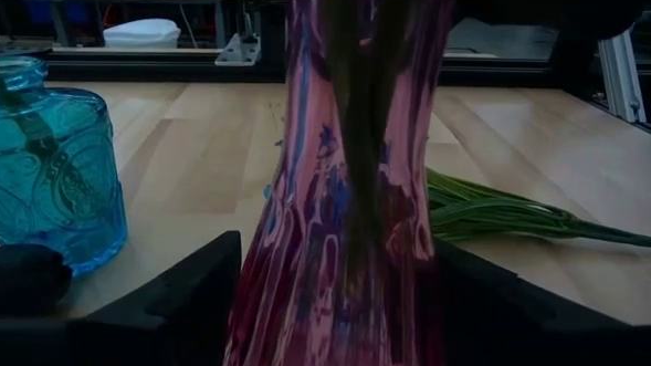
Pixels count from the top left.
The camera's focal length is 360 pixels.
Q: What is the fingertip distance to the dark bud seen at column 0, row 279?
Options: 0.27 m | 0.13 m | 0.07 m
A: 0.13 m
Q: What is the two-direction offset between the gripper axis and the teal vase seen at column 39, row 163?
Options: 0.12 m to the left and 0.01 m up | 0.12 m to the right and 0.01 m up
A: 0.12 m to the left and 0.01 m up
Q: Along the approach axis only, how far from the fingertips to the teal vase seen at column 39, row 163? Use m. Roughly is fine.
A: 0.05 m
